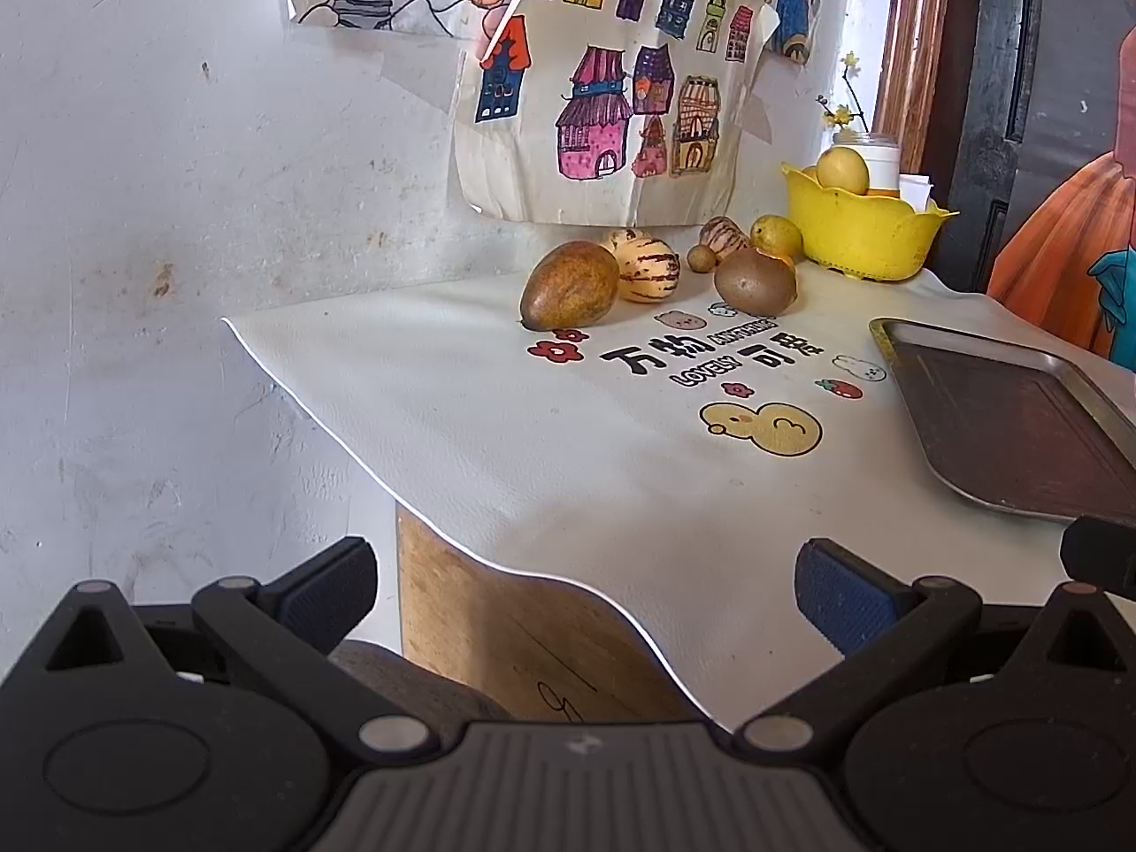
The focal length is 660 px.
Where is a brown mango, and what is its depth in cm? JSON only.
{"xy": [570, 285], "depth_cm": 38.8}
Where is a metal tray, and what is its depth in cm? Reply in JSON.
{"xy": [1012, 426], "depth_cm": 36.6}
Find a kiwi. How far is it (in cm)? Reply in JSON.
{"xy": [756, 282], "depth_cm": 48.4}
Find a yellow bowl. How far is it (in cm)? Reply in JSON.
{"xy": [862, 232], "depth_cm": 63.8}
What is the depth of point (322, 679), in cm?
6.7
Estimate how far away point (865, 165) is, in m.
0.619
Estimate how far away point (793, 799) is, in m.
0.049
